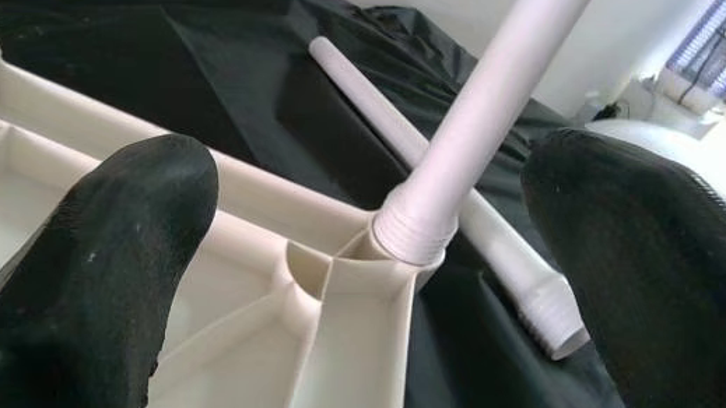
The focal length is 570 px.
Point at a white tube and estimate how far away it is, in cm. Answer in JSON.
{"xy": [414, 225], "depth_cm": 33.6}
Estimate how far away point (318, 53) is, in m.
0.597
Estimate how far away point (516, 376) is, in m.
0.342
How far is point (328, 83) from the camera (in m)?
0.565
